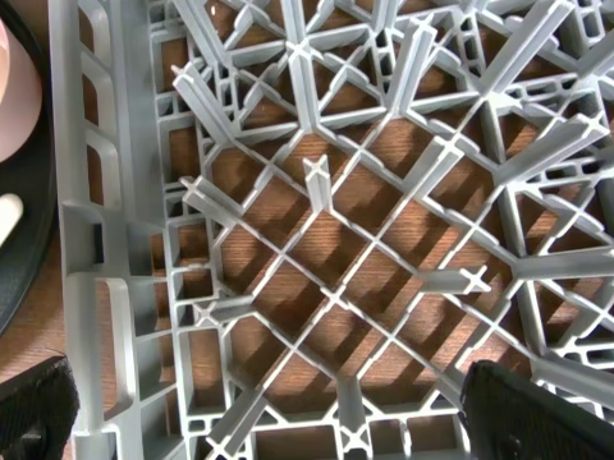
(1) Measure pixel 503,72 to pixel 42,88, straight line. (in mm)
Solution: 297mm
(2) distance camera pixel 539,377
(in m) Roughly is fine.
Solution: 0.23m
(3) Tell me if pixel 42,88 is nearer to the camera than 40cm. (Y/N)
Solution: Y
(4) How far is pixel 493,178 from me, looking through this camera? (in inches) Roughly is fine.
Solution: 10in
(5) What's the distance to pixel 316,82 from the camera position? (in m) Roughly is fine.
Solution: 0.27m
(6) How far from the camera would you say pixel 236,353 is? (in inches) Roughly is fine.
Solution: 10in
